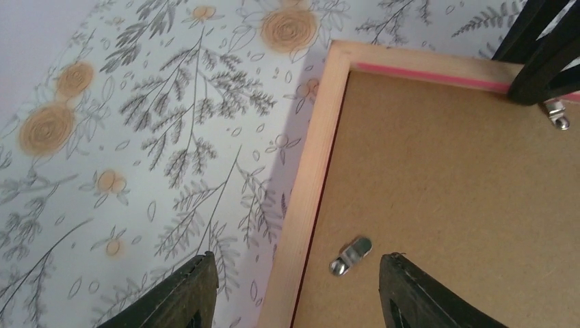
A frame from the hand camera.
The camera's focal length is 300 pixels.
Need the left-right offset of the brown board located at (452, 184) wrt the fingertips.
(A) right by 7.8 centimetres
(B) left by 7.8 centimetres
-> A
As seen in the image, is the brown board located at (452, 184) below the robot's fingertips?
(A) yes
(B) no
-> B
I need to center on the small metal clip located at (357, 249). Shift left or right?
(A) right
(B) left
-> A
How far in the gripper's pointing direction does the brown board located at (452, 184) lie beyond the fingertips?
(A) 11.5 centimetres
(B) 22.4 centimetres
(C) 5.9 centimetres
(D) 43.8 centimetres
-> C
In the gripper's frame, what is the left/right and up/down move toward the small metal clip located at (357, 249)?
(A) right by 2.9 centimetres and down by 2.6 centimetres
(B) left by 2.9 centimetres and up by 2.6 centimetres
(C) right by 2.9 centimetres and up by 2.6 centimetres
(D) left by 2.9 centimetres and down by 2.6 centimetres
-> A
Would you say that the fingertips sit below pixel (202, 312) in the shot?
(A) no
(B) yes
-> A
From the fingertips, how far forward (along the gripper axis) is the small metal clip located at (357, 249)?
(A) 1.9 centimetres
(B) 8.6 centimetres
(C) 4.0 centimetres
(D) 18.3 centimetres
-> C
